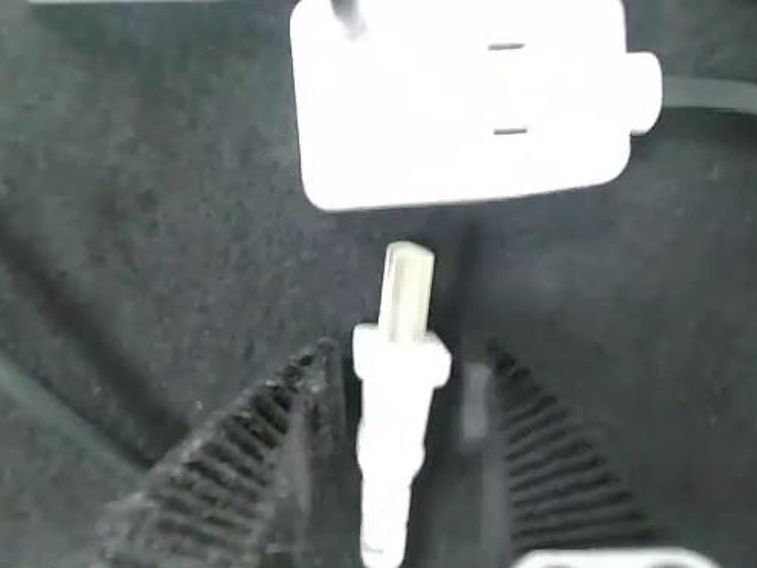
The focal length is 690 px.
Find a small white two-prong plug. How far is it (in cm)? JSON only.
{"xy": [394, 413], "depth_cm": 11.1}
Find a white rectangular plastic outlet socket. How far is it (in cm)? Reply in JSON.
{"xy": [443, 98], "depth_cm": 10.4}
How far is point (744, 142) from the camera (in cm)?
12.5
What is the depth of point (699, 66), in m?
0.12
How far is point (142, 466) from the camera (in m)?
0.12
